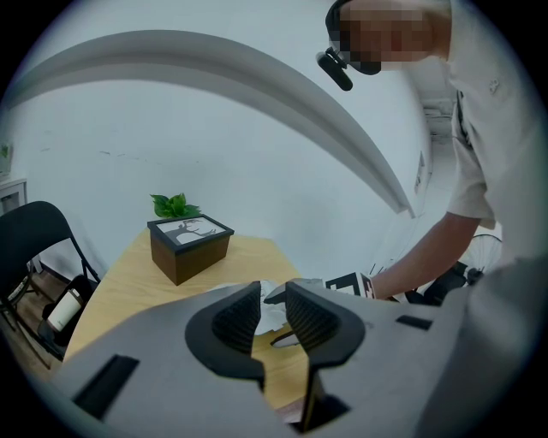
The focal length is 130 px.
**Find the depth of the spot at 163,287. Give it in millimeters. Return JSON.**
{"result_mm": 231}

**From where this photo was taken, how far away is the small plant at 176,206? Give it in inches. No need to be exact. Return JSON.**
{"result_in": 17}

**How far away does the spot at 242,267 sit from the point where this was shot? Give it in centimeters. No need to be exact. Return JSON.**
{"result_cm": 42}

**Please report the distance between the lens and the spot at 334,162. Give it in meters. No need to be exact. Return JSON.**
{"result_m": 0.72}

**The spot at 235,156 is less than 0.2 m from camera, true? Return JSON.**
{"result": false}

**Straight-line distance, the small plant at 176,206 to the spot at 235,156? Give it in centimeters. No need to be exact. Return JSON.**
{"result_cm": 32}

